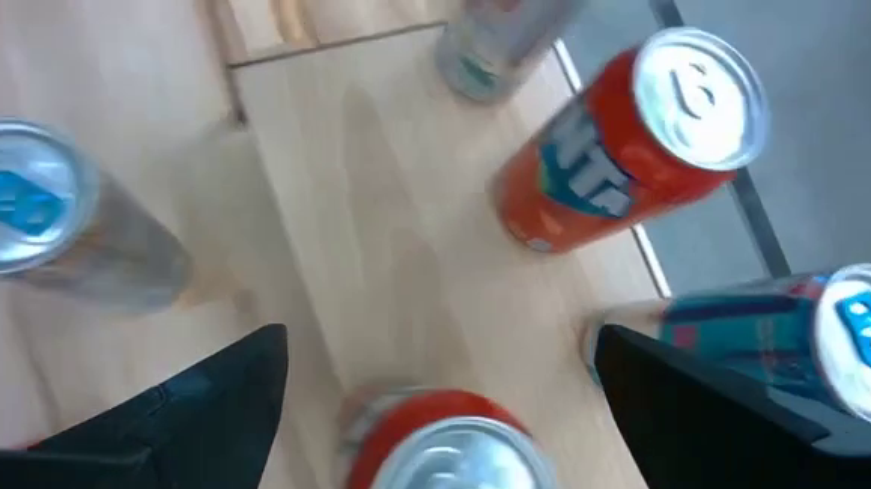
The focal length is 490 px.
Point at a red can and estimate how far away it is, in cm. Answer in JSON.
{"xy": [655, 136], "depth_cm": 16.7}
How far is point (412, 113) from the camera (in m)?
0.284
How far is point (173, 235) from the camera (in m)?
0.288
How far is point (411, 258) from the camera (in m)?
0.268
